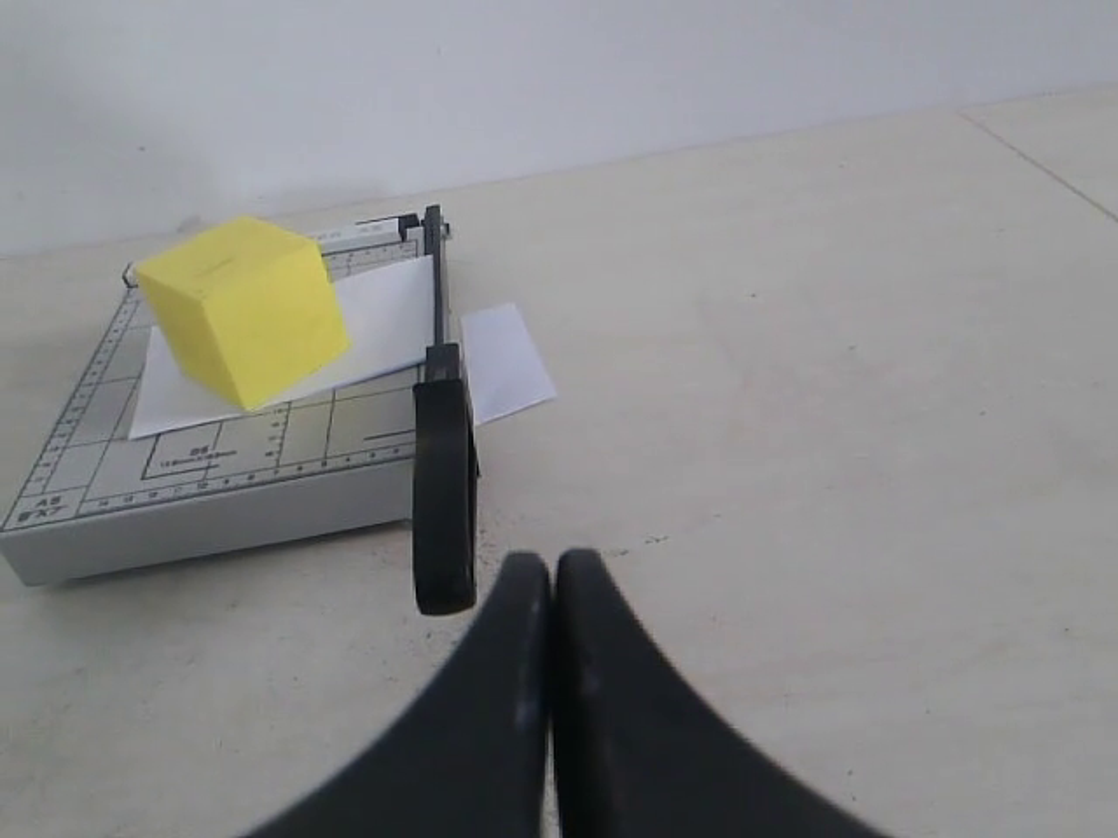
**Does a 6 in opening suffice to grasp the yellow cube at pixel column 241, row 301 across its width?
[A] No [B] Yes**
[B] Yes

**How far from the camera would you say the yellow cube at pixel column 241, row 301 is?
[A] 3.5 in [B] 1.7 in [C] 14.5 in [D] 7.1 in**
[C] 14.5 in

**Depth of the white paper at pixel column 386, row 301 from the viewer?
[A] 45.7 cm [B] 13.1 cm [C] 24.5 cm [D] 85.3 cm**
[A] 45.7 cm

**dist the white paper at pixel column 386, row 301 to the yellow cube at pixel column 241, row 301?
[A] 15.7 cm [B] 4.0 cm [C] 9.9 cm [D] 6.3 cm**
[C] 9.9 cm

